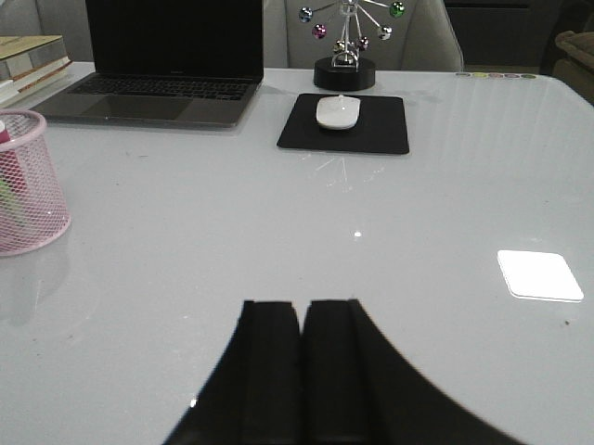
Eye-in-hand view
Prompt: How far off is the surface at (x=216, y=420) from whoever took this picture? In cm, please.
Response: 6.7 cm.

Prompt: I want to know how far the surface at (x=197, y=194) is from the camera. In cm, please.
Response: 47.6 cm.

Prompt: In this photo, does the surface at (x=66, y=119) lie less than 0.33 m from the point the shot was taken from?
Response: Nope.

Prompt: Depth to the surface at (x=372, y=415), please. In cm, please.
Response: 6.9 cm.

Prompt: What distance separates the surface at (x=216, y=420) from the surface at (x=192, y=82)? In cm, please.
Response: 75.8 cm.

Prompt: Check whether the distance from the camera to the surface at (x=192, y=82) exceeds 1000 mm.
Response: Nope.

